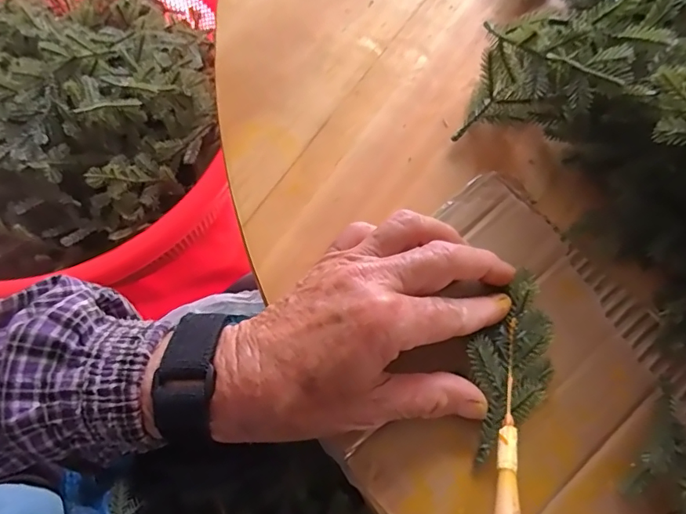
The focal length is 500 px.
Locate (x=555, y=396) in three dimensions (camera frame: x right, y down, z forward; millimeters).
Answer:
(106, 69, 250)

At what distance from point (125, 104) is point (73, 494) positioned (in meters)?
0.312

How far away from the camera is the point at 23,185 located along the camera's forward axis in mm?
453

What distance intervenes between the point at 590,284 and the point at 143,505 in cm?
31.0

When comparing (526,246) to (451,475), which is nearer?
(451,475)

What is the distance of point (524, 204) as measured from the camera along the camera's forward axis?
289mm

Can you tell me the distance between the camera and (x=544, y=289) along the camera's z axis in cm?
27.0

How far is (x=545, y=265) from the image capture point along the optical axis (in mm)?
274

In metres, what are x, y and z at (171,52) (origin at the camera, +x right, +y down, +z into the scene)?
(-0.173, -0.206, 0.508)

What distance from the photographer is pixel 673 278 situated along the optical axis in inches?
10.21

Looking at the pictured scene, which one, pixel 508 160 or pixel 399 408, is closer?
pixel 399 408

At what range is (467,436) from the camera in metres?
0.242

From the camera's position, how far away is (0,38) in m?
0.509

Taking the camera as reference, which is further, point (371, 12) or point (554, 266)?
point (371, 12)

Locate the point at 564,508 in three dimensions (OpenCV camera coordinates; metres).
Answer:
(0.102, 0.116, 0.232)

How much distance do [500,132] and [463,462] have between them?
19.2cm

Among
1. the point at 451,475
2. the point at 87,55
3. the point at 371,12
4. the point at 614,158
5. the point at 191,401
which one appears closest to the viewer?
the point at 191,401

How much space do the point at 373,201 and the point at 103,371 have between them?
16.8 cm

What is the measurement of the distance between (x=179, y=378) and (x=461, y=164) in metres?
0.201

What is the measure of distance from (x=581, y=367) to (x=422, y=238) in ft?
0.343

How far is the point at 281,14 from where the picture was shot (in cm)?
35.0

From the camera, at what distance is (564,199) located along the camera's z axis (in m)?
0.295

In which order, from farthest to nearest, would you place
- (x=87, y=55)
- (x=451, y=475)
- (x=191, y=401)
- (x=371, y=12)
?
(x=87, y=55) > (x=371, y=12) > (x=451, y=475) > (x=191, y=401)
